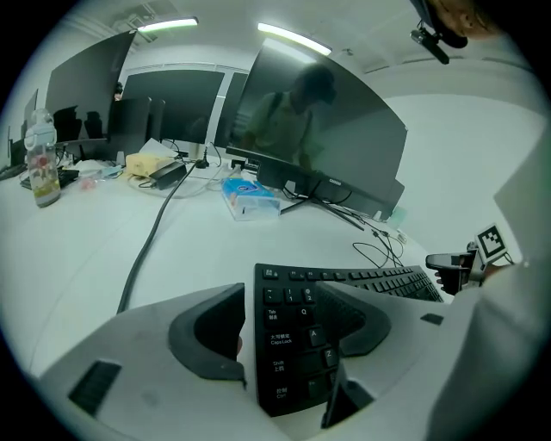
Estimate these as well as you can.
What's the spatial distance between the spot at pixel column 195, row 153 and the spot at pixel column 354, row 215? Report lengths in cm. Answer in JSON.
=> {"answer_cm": 79.5}
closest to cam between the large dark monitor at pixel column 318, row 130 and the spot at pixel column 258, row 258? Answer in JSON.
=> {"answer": "spot at pixel column 258, row 258"}
